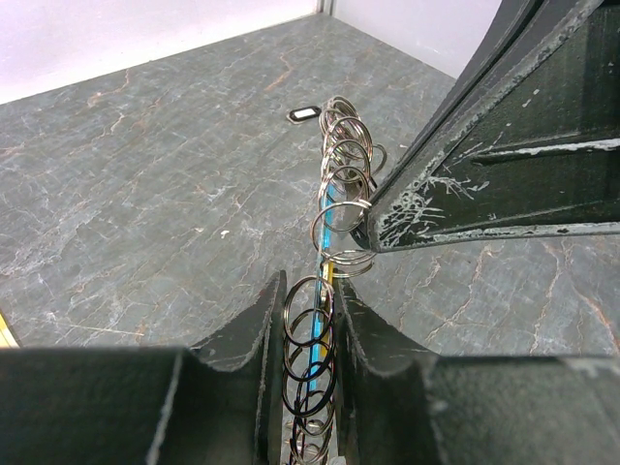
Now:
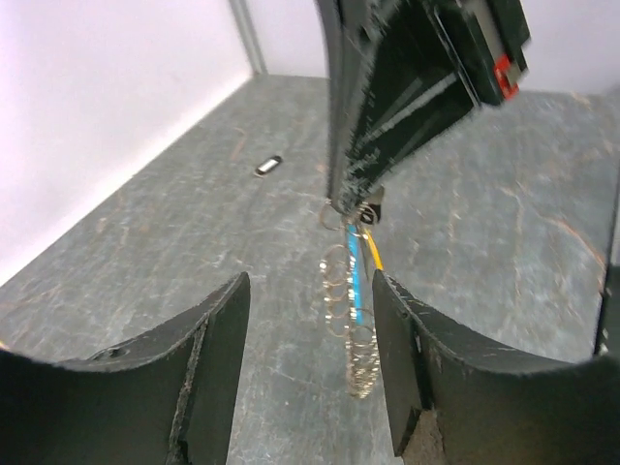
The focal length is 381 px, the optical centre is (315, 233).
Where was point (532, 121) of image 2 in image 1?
hidden
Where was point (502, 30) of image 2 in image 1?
moved
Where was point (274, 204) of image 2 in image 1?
[297, 158]
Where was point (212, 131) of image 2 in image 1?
[255, 51]
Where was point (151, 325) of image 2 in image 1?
[113, 236]
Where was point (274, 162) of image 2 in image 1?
[312, 112]
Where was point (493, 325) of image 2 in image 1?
hidden
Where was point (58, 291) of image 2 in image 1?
[16, 153]
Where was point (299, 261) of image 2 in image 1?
[306, 232]
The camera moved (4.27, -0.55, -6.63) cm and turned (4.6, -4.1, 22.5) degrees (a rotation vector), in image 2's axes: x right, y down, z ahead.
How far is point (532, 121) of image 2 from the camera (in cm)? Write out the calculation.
Match in image 1: hidden, so can't triangulate
Depth ≈ 54.3 cm
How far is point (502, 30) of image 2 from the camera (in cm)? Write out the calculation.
Match in image 1: it moved, so can't triangulate
Depth ≈ 14.1 cm
